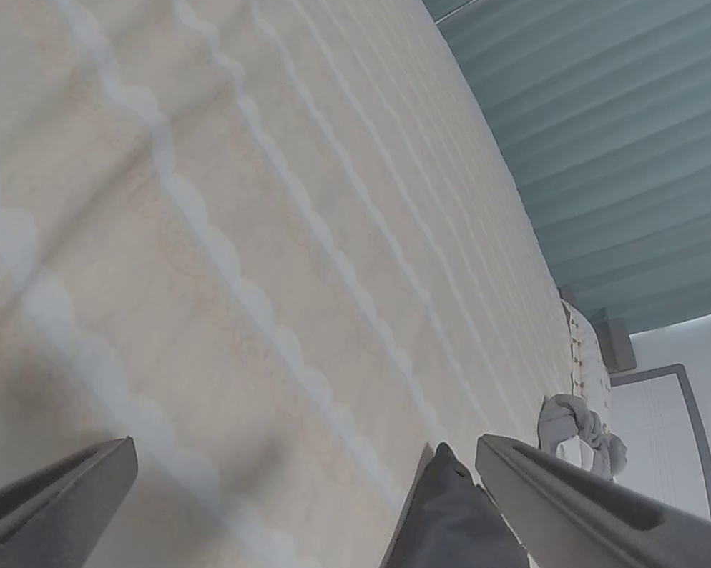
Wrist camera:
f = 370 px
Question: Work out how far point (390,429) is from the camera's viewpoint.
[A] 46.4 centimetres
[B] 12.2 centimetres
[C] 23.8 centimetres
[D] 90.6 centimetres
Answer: [C]

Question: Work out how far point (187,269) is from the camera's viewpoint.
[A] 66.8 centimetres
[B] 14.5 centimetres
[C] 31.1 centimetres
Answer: [B]

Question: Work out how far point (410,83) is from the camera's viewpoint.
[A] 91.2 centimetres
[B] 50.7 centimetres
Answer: [B]

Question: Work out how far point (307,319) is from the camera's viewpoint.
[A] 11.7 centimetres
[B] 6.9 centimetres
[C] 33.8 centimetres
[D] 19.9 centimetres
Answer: [D]

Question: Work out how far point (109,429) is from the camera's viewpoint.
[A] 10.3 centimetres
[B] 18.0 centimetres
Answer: [A]

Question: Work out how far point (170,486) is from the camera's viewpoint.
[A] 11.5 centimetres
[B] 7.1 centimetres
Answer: [A]

